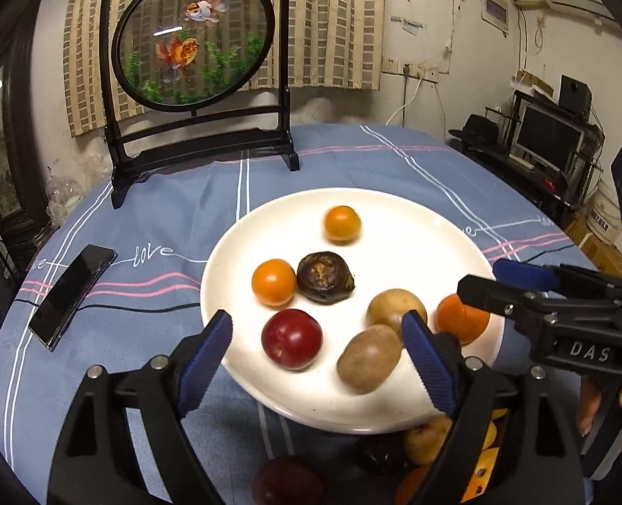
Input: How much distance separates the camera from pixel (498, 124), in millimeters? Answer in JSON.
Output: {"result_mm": 988}
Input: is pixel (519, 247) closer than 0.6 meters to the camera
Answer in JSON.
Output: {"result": true}
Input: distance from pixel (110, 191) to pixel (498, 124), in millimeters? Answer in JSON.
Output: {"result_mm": 1708}
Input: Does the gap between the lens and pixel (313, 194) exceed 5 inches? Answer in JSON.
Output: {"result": true}
